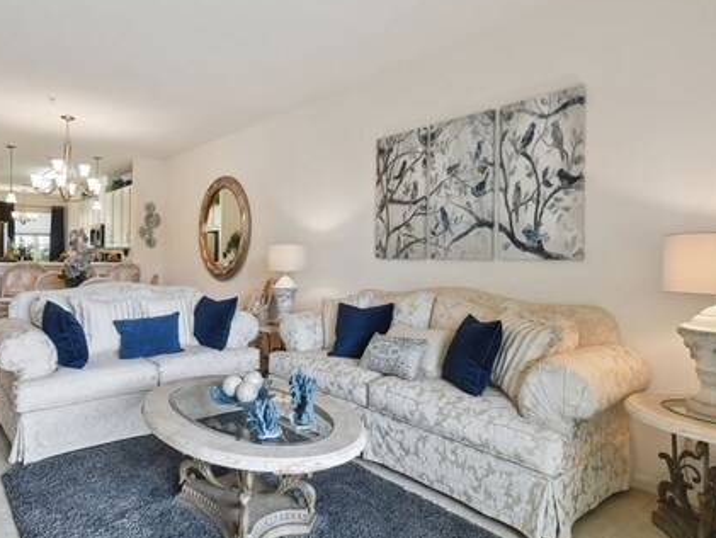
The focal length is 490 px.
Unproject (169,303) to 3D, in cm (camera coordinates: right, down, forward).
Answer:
(-150, 28, 370)

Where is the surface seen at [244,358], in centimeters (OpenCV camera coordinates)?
(-86, 67, 356)

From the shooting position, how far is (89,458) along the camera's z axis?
104 inches

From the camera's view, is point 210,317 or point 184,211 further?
point 184,211

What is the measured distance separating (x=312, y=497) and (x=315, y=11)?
2.71m

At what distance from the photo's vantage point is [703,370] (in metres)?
2.18

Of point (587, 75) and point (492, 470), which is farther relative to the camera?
point (587, 75)

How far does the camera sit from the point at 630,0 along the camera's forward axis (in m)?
2.77

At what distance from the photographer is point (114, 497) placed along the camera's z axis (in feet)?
7.39

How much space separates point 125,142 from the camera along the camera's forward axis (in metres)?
6.04

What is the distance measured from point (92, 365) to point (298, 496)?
1634 mm

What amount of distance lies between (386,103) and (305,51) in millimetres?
808

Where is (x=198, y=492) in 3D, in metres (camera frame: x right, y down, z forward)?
(-0.75, 1.04, 2.21)

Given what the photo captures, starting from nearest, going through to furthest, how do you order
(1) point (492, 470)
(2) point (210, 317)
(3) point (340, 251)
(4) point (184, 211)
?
(1) point (492, 470), (2) point (210, 317), (3) point (340, 251), (4) point (184, 211)

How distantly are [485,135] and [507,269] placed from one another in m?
0.90

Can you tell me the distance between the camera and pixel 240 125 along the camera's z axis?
17.8ft

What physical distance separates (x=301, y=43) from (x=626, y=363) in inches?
110

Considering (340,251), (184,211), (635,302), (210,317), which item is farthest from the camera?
(184,211)

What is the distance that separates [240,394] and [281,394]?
24 cm

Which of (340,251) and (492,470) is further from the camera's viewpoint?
(340,251)

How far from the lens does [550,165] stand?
3.05m

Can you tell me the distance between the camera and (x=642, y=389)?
2.60 metres

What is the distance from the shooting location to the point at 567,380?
218cm
